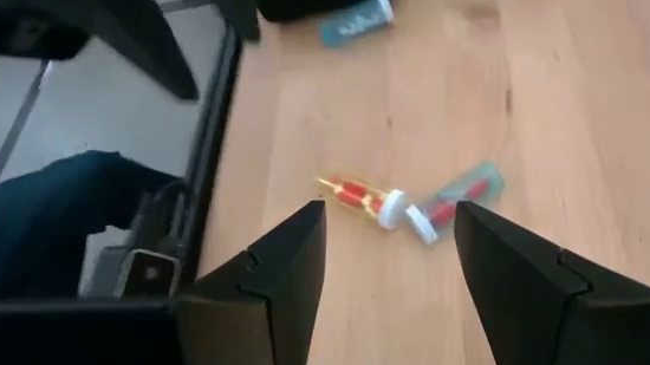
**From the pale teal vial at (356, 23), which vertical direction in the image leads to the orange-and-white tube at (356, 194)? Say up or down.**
Down.

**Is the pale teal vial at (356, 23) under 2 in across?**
Yes.

